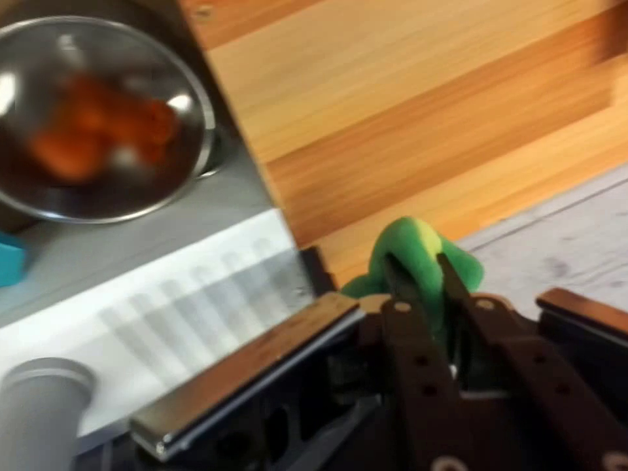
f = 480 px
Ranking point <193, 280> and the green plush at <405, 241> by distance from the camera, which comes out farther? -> point <193, 280>
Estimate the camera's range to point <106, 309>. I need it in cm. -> 27.3 cm
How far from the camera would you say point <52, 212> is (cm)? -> 28.3 cm
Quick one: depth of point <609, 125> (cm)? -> 27.7 cm
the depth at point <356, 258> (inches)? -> 11.4 in
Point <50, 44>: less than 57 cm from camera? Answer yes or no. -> yes
